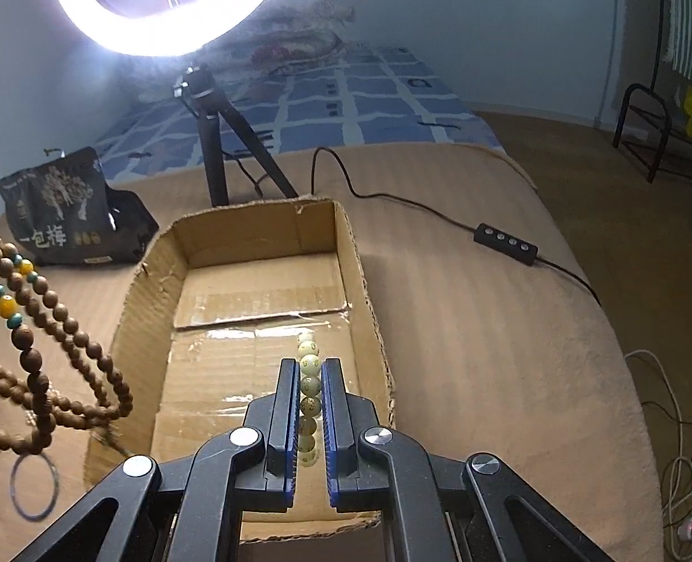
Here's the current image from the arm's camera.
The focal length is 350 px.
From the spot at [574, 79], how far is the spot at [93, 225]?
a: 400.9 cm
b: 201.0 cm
b
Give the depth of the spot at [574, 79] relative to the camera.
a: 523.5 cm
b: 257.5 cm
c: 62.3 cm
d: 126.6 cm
d
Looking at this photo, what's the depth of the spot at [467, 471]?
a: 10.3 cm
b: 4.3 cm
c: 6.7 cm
c
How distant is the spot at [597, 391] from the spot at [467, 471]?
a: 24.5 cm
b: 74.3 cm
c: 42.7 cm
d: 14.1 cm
a
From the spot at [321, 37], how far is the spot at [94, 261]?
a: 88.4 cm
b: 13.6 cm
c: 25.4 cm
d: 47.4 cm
a
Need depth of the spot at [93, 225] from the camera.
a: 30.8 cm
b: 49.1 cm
a
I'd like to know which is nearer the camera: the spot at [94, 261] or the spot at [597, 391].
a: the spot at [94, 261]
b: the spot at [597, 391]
b
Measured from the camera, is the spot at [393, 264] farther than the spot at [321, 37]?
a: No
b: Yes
a
